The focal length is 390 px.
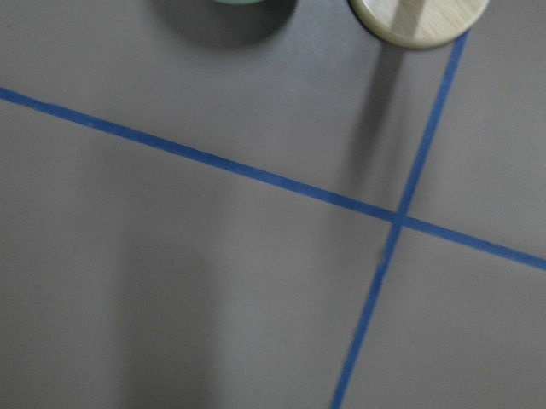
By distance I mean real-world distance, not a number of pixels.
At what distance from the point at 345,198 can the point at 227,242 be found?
4.44 inches

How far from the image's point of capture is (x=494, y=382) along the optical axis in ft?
1.202

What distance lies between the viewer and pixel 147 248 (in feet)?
1.142

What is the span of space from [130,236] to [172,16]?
19.3 centimetres

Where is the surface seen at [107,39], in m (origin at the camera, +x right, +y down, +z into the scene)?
(-0.143, -0.140, 0.337)

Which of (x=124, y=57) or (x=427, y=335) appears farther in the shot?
(x=427, y=335)

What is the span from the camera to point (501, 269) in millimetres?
360

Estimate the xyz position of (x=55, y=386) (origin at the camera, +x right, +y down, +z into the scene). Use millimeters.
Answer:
(-196, 164, 352)

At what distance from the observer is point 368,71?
34.6 cm

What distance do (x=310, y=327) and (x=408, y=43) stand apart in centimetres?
26.5

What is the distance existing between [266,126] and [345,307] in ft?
0.581

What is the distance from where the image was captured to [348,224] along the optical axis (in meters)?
0.353

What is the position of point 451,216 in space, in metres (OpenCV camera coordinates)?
(0.160, 0.012, 0.356)

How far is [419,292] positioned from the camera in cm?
35.9

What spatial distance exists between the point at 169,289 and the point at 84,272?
0.076m

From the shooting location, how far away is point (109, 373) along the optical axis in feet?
1.160

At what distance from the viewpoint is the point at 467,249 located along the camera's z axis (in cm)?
35.8

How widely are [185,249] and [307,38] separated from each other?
21.3 cm

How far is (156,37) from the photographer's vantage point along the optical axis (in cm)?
33.8
